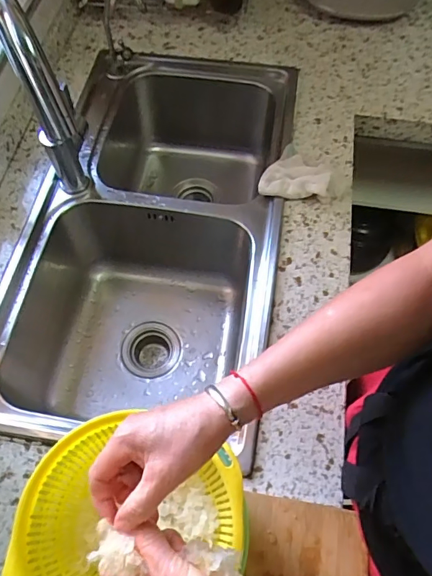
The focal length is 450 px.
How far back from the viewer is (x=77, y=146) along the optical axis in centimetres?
74.1

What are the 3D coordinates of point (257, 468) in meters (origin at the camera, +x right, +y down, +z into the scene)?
(0.051, 0.222, 0.546)

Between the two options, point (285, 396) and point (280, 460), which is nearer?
point (285, 396)

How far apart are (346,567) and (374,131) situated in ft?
2.379

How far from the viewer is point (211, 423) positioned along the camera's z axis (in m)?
0.344

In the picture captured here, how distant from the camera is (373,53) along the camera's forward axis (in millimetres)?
919

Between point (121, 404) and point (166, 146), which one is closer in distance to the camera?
point (121, 404)

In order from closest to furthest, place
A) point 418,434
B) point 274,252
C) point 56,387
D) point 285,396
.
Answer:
point 418,434, point 285,396, point 274,252, point 56,387

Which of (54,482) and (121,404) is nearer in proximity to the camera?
(54,482)

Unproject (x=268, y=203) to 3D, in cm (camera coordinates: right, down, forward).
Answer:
(8.7, -14.0, 75.5)

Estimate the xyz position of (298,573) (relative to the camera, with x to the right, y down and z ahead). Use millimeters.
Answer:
(89, 308, 478)

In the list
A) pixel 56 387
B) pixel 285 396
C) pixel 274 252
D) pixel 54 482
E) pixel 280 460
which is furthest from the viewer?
pixel 56 387

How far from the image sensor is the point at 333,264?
68.3 centimetres

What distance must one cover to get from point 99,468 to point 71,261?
58.9 cm

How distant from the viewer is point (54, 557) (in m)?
0.449

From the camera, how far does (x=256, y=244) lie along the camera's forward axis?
0.707 meters

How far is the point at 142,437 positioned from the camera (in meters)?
0.345

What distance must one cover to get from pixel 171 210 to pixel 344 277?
0.977 feet

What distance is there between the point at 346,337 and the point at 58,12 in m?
0.888

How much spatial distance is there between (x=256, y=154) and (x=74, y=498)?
79.3cm

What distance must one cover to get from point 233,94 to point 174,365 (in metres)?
0.563

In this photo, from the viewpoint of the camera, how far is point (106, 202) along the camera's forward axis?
2.461 ft

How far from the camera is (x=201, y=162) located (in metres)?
1.034
